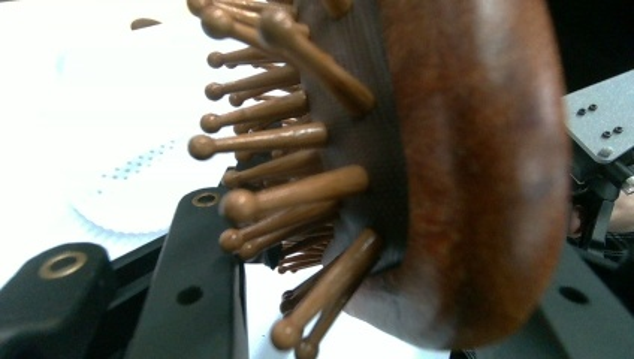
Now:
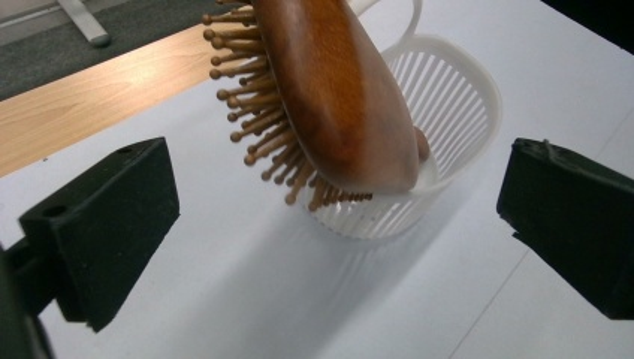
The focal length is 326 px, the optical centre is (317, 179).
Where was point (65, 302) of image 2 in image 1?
on the gripper
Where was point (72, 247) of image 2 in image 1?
on the gripper
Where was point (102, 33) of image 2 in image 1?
out of view
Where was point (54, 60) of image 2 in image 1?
out of view
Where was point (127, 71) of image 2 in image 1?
out of view
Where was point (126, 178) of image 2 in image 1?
on the gripper
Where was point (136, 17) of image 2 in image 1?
out of view
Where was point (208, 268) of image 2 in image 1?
out of view
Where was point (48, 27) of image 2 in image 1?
out of view
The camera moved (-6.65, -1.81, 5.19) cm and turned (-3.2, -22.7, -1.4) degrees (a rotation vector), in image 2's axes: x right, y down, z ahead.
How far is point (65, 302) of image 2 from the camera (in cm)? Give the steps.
Match in image 1: it moves with the camera, so can't triangulate
Depth ≈ 5.8 cm
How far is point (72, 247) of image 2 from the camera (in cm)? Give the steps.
Match in image 1: it moves with the camera, so can't triangulate
Depth ≈ 5.5 cm
